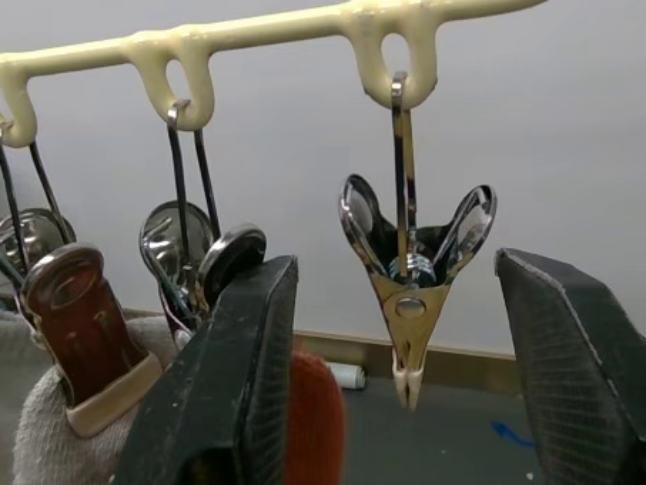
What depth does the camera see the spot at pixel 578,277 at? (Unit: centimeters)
8.2 cm
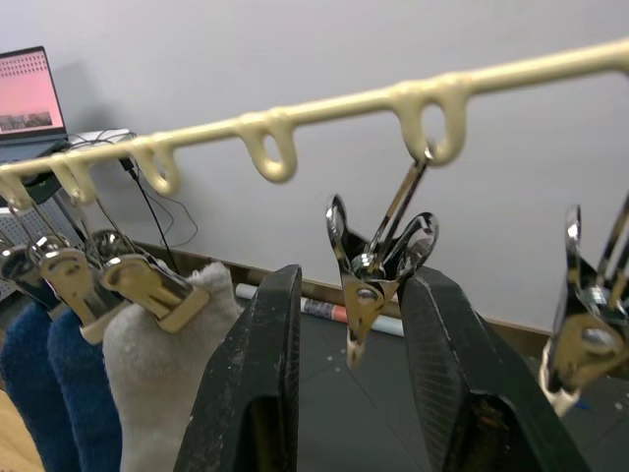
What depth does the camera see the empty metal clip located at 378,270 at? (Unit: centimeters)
10.0 cm
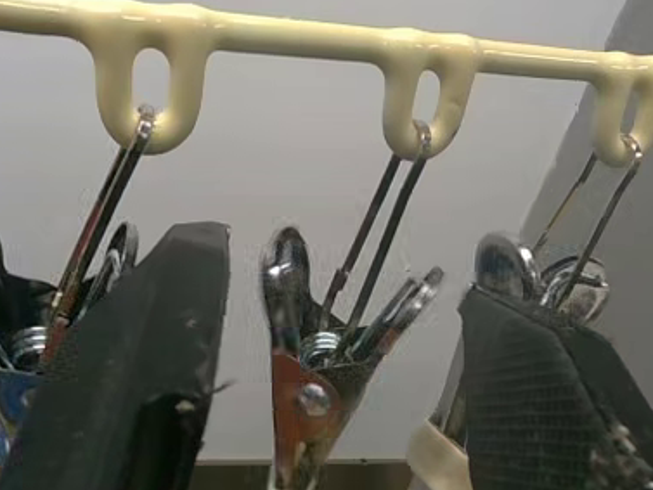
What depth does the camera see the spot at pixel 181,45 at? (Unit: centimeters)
14.6 cm
